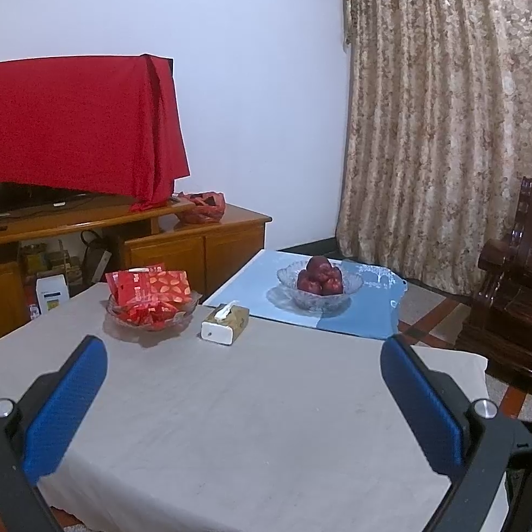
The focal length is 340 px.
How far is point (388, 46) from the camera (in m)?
2.214
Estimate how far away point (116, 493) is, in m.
0.408
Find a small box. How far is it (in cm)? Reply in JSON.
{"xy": [222, 328], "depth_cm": 81.4}
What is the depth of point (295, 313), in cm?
98.7
